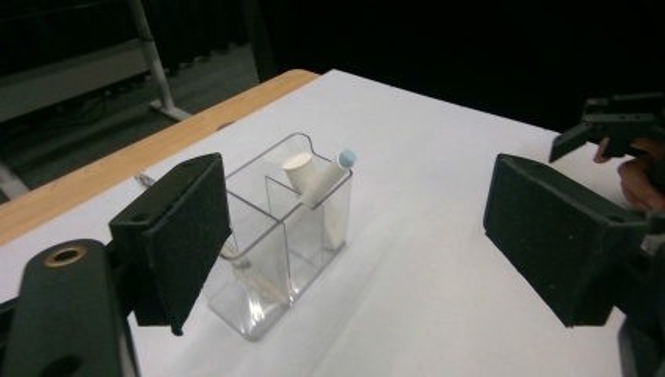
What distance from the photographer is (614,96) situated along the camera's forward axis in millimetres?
310

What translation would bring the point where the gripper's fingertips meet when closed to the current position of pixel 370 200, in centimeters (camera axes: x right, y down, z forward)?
(3.8, 1.8, 27.4)

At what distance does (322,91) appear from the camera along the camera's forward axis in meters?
0.586

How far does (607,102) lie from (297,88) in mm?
468

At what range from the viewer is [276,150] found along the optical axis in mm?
277

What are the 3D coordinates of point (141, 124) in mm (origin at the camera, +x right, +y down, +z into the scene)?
(-995, -333, 1769)

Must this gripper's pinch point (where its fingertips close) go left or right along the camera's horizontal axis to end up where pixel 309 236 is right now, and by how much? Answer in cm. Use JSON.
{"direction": "left", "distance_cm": 2.2}

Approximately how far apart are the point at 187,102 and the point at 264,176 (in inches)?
75.14

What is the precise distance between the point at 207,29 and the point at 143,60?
87.2 centimetres

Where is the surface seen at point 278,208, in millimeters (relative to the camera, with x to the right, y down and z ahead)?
(-46, 17, 293)

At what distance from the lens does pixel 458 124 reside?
19.85 inches

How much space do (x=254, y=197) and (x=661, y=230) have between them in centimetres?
29.8

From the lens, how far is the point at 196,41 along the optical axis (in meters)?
2.316

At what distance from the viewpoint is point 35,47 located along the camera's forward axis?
5.148 ft

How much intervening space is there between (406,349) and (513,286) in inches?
4.60

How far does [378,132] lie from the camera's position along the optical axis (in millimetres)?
487

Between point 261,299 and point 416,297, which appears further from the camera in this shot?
point 416,297

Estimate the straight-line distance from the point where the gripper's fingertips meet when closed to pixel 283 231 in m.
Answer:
0.122

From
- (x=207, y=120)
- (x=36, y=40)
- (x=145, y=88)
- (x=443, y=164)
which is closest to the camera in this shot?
(x=443, y=164)

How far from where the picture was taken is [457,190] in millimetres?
394

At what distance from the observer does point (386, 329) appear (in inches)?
10.52

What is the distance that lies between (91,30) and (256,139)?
1.820m

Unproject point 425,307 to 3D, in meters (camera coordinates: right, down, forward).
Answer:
(0.077, 0.098, 0.282)

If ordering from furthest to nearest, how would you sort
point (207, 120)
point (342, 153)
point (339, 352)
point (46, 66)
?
point (46, 66), point (207, 120), point (339, 352), point (342, 153)

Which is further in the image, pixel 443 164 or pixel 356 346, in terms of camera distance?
pixel 443 164

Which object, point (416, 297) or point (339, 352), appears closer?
point (339, 352)

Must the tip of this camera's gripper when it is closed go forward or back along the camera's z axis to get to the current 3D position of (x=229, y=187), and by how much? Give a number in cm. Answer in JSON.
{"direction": "forward", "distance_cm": 14.4}
